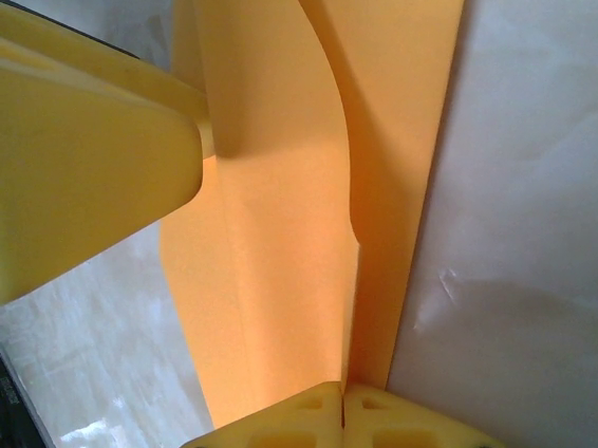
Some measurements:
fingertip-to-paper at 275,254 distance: 1.5 inches
